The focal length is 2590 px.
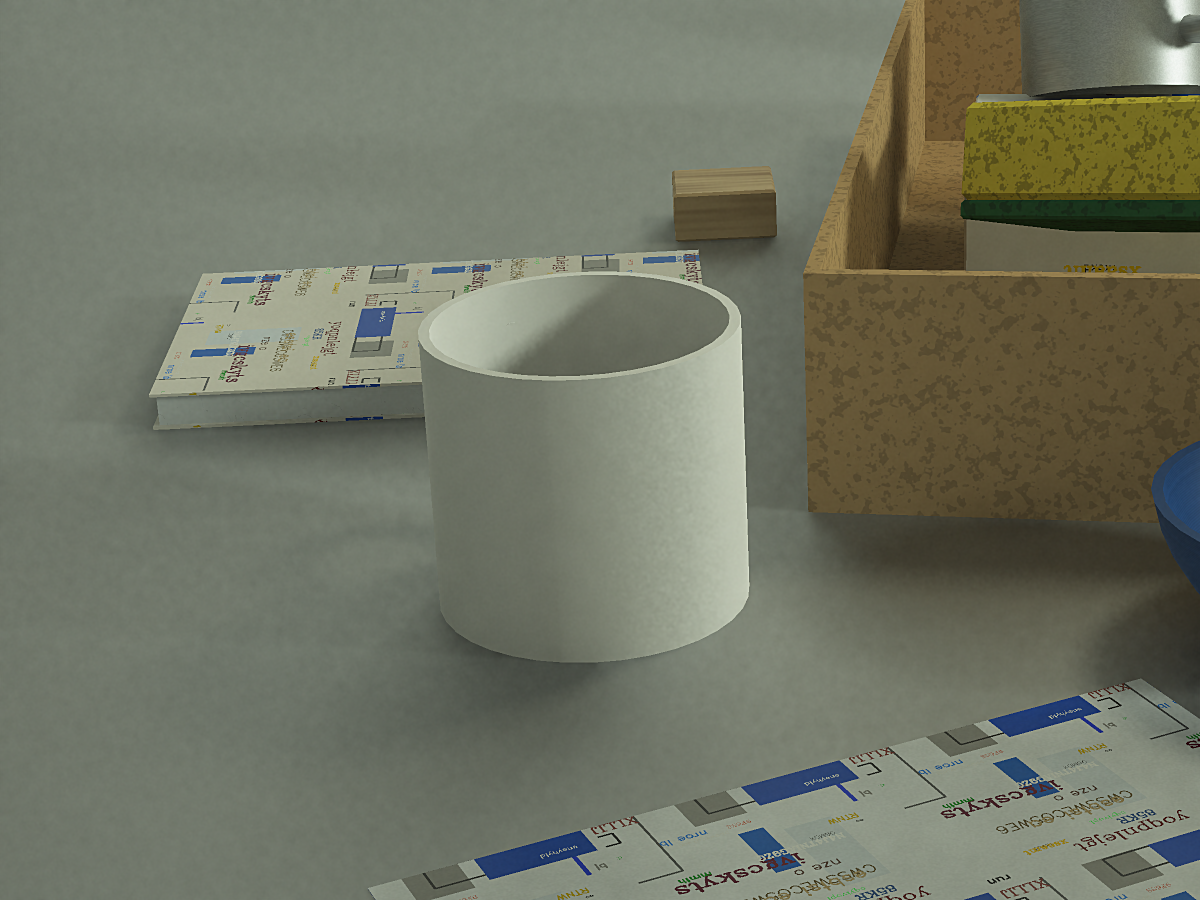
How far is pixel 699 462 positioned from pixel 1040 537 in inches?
4.87

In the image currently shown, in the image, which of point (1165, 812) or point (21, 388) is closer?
point (1165, 812)

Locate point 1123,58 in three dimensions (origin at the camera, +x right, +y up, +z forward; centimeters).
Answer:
(18.5, 13.8, 91.7)

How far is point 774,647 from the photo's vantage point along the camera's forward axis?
69.3 cm

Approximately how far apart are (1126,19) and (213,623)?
0.405m

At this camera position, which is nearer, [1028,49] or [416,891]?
[416,891]

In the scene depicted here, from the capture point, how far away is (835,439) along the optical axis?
76.4 cm

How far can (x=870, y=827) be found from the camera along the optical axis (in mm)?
604

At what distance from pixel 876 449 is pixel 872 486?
1.2cm

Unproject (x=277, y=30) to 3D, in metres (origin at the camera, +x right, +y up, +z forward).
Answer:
(-0.175, 0.228, 1.408)

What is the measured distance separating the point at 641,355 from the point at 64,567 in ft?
0.597

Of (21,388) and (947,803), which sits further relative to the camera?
(21,388)

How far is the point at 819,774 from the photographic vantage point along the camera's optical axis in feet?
2.060

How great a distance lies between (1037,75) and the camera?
0.938 m

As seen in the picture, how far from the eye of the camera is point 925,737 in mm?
642

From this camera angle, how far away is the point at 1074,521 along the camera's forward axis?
75.8 cm

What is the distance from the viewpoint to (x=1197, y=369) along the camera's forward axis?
2.409 feet
